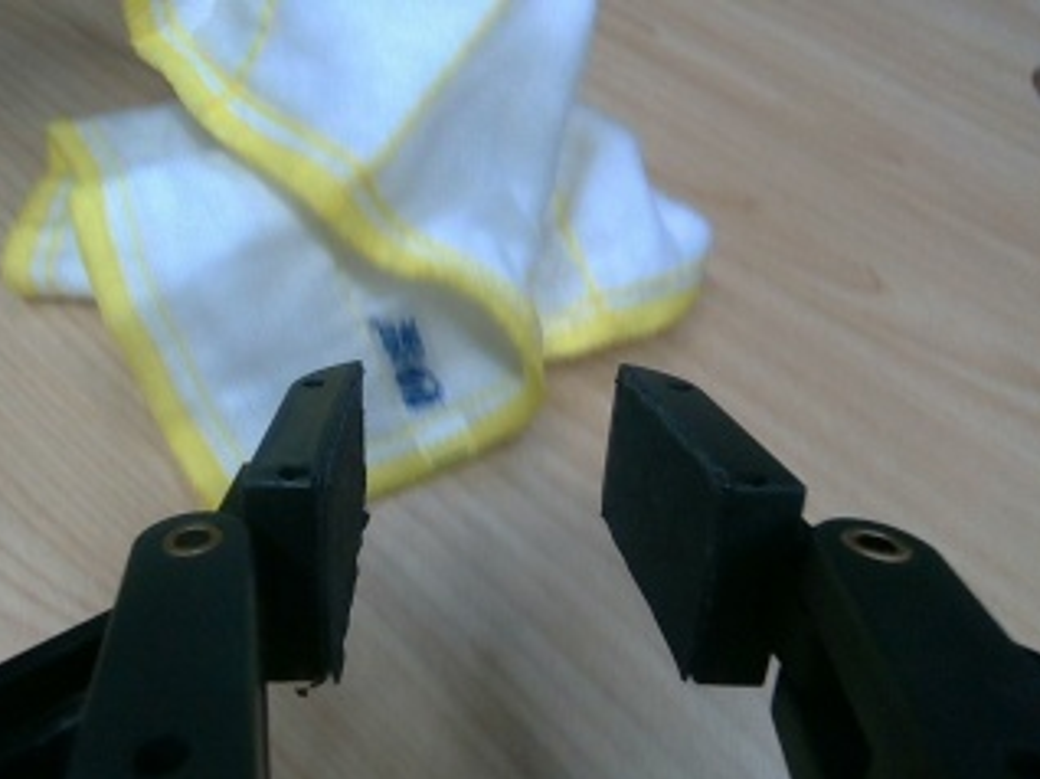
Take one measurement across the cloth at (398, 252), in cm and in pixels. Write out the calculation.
Real size ≈ 16.9 cm
Opposite edges: (8, 252), (704, 252)
Size in pixels = 704 − 8 = 696 px
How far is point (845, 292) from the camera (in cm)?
20.0
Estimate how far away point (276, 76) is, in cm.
14.1
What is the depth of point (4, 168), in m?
0.193
